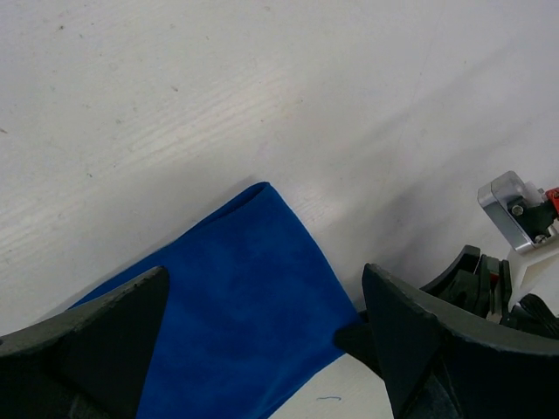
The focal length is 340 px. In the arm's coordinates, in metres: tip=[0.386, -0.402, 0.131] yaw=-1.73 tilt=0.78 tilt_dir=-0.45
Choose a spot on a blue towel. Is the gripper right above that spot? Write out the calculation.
Blue towel: at (257, 307)
Going straight down, the gripper lands at: (232, 231)
Offset right in the picture ≈ 0.019 m
Offset up in the picture ≈ -0.061 m
Picture right, in the arm's axes = (cos(yaw), sin(yaw)) = (cos(-1.73), sin(-1.73)) = (-0.159, -0.987)
Picture up, in the arm's axes = (-sin(yaw), cos(yaw)) = (0.987, -0.159)
Move = offset right × picture right + offset up × picture up = 0.019 × (-0.159, -0.987) + (-0.061) × (0.987, -0.159) = (-0.063, -0.009) m
Goal = tip + move = (0.386, -0.402) + (-0.063, -0.009) = (0.323, -0.411) m
Distance to move = √((-0.063)² + (-0.009)²) = 0.064 m
Lined up (within 0.02 m)? 0.064 ≥ 0.02, so no
